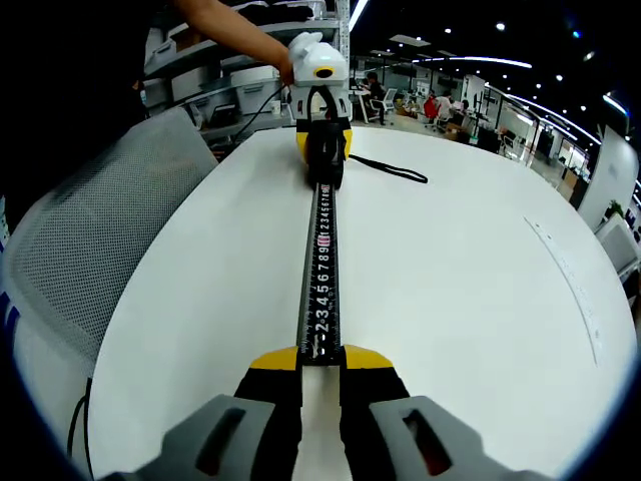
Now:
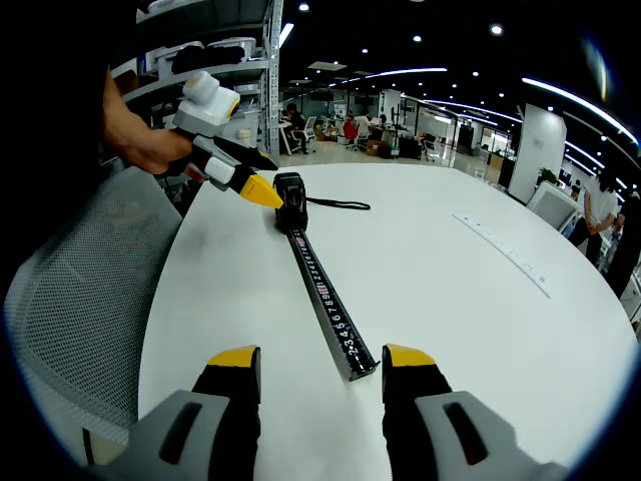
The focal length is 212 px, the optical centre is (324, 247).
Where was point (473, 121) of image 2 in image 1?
[554, 129]
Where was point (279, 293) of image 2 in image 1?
[277, 257]
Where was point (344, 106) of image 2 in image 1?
[426, 85]
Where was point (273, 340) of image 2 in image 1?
[243, 312]
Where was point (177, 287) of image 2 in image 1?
[182, 230]
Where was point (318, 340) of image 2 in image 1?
[294, 330]
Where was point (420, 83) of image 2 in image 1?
[504, 75]
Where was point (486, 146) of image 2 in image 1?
[563, 159]
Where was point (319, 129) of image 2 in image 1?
[400, 104]
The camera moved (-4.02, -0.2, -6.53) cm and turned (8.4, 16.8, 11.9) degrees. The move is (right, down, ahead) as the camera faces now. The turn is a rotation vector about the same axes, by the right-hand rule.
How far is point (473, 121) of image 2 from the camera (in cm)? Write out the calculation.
In image 1: (554, 129)
Lens distortion: too large to triangulate
Depth by eye ≈ 434.5 cm
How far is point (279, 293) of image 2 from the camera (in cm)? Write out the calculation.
In image 1: (277, 257)
Lens distortion: small
Corrected for the turn = (277, 257) rotated by (-8.4, -16.8, -11.9) degrees = (211, 310)
Disparity in x = 211 - 279 = -68 px
Pixels from centre = 211 - 324 = -113 px
Depth = (focal length × move right - pixels from centre × move ahead) / disparity = (212 × (-4.02) - (-113) × (-6.53)) / (-68) = (-852.24 - 737.89) / (-68) = -1590.13 / (-68) = 23.4 cm
